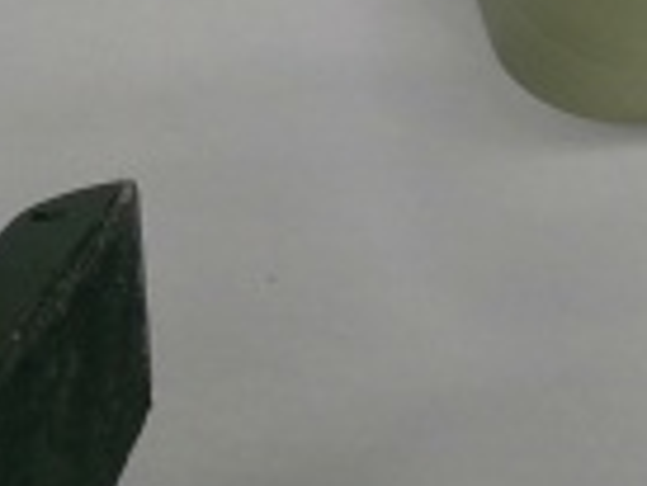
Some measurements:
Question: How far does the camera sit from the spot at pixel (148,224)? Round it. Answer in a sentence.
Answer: From the viewpoint of this photo, the spot at pixel (148,224) is 16 centimeters away.

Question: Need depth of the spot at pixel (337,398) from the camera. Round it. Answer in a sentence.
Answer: The camera is separated from the spot at pixel (337,398) by 15 centimeters.

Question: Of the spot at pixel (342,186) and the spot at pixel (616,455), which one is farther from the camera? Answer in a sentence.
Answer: Between the spot at pixel (616,455) and the spot at pixel (342,186), the greater distance from the camera belongs to the spot at pixel (342,186).

